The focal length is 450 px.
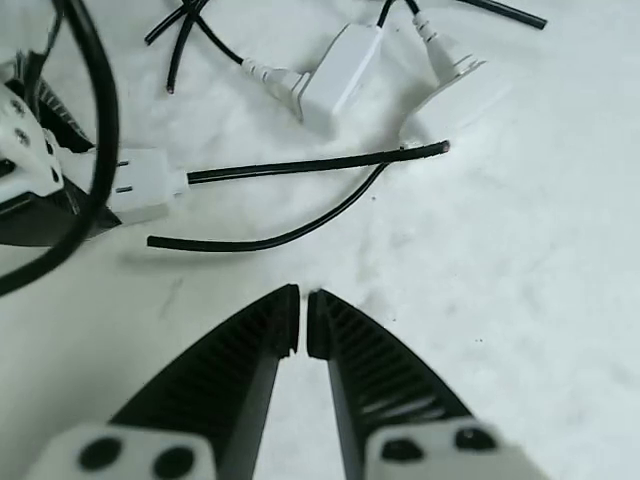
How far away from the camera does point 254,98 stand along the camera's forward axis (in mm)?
233

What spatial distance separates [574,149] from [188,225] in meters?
0.206

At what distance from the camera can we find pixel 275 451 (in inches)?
7.30

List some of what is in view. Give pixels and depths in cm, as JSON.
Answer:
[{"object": "curved black lead", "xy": [259, 244], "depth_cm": 20.7}, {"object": "white socket block", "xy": [340, 65], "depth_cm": 20.5}, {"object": "flanged plug", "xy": [278, 81], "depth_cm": 22.0}, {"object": "straight lead", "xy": [320, 164], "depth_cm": 22.2}]

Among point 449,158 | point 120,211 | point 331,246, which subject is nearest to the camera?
point 120,211

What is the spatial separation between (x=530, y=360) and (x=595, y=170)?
4.38 inches

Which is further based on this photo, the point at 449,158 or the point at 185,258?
the point at 449,158

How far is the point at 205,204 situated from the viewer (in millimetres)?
213

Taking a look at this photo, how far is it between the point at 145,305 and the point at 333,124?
11.7cm

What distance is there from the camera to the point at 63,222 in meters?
0.150

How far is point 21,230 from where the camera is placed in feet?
0.450

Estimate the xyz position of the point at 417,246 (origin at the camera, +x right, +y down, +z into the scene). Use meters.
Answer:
(0.043, 0.003, 0.219)

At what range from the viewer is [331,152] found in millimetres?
228

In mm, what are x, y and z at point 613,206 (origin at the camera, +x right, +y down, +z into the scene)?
(149, -18, 238)

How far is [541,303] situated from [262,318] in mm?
153

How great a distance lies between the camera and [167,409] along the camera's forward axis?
0.086 meters

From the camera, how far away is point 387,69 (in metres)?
0.248
